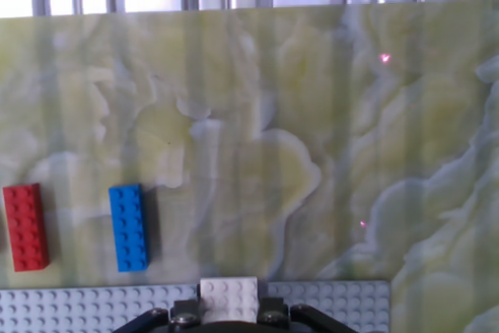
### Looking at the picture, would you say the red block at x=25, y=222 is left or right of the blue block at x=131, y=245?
left

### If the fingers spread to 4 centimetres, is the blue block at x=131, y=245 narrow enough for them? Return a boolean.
true

